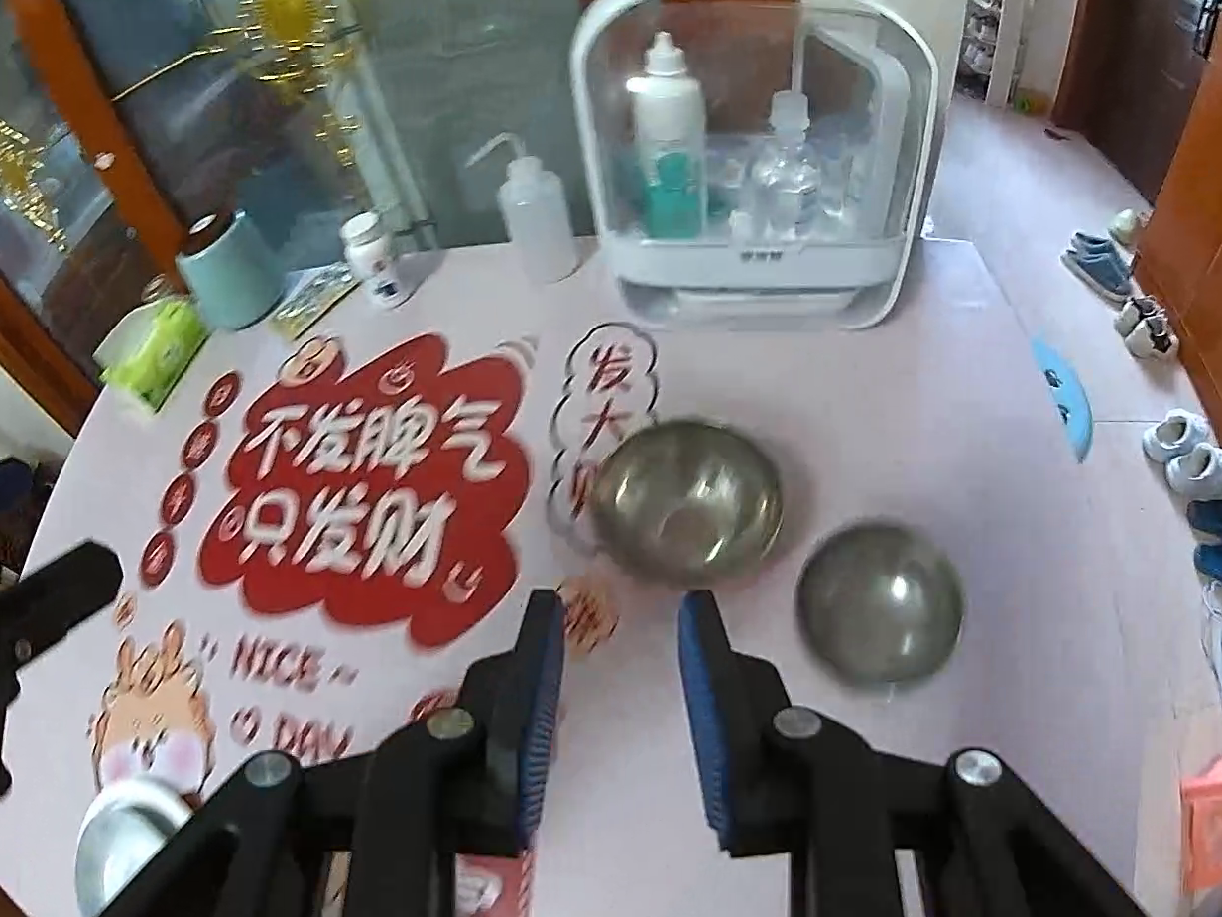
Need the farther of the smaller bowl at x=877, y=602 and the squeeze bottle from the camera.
The squeeze bottle

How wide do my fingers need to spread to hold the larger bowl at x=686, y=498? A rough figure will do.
0.12 metres

